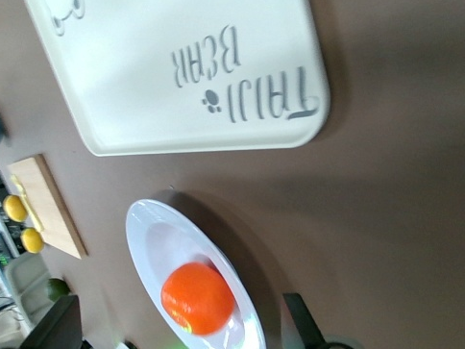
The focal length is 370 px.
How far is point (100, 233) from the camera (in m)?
0.67
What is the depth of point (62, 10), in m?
0.42
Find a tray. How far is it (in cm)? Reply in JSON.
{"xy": [179, 39], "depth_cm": 29.5}
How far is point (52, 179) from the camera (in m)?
0.76
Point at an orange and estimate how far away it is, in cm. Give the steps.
Pixel: (196, 294)
Edge pixels: (172, 273), (224, 324)
Span in the image = √((224 - 172)² + (324 - 273)²) = 73 px
Real span ≈ 6.9 cm
Distance from the camera = focal length × real span / span in the image = 370 × 6.9 / 73 = 35.0 cm
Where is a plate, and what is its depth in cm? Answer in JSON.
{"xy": [163, 239], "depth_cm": 42.7}
